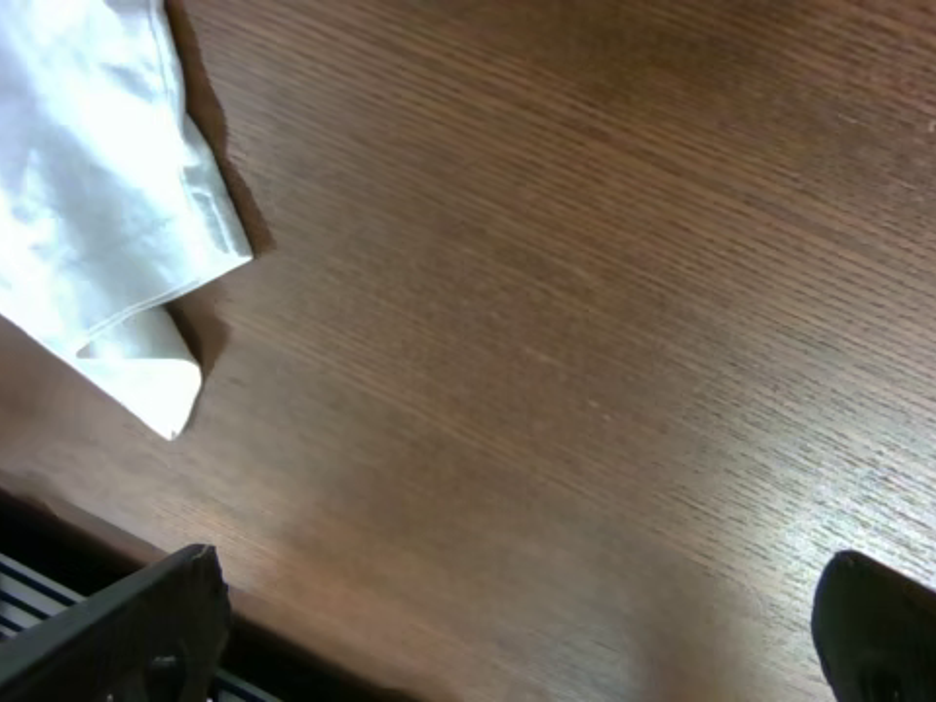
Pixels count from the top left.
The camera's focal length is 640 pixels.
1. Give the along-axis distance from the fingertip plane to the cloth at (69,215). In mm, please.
Approx. 145 millimeters.
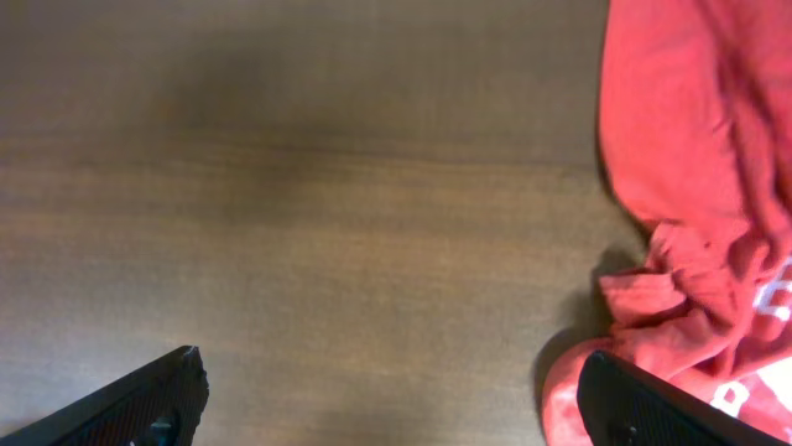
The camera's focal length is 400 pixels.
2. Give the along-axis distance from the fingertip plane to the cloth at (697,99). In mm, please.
Approx. 297 millimeters.
